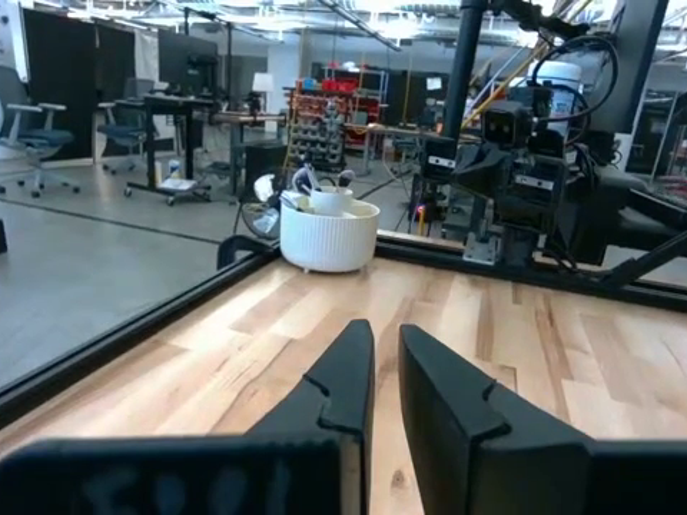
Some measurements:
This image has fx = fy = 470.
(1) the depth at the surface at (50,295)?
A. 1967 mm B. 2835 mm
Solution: A. 1967 mm
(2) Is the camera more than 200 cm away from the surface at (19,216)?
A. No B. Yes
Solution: B. Yes
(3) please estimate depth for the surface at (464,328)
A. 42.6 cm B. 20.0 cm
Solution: A. 42.6 cm
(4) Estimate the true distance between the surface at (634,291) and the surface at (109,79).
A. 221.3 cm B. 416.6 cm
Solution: B. 416.6 cm
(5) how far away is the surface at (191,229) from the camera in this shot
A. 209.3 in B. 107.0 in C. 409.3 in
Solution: B. 107.0 in
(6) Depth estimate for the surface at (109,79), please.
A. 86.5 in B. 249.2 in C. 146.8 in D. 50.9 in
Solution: C. 146.8 in
